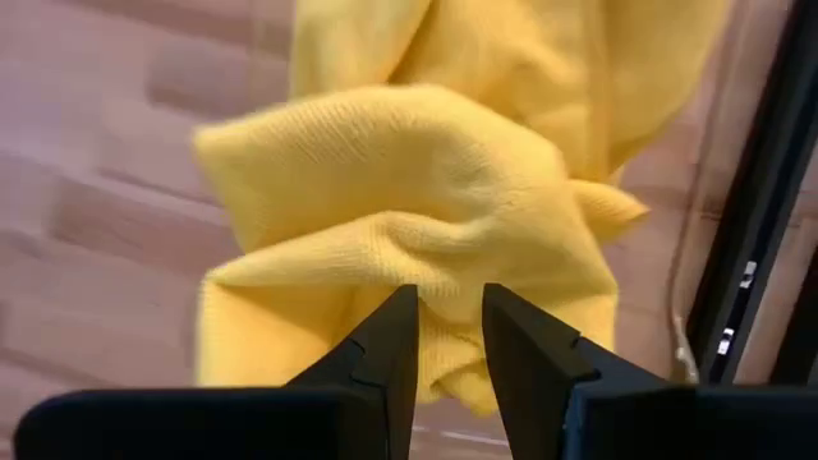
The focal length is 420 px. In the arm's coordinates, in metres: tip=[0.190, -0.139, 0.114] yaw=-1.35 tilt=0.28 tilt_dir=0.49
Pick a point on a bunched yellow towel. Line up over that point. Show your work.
Bunched yellow towel: pixel (409, 203)
Spot straight below the gripper: (455, 287)
Gap right in the image ≈ -0.015 m
Gap up in the image ≈ 0.025 m
Image right, in the arm's axes = (cos(yaw), sin(yaw)) = (cos(-1.35), sin(-1.35)) = (0.219, -0.976)
Image up, in the arm's axes = (-sin(yaw), cos(yaw)) = (0.976, 0.219)
Move = gap right × image right + gap up × image up = -0.015 × (0.219, -0.976) + 0.025 × (0.976, 0.219) = (0.021, 0.020) m
Target = tip + move = (0.190, -0.139) + (0.021, 0.020) = (0.211, -0.119) m
Length of the move = √(0.021² + 0.020²) = 0.029 m
Lined up to begin with (within 0.02 m)? 0.029 ≥ 0.02, so no
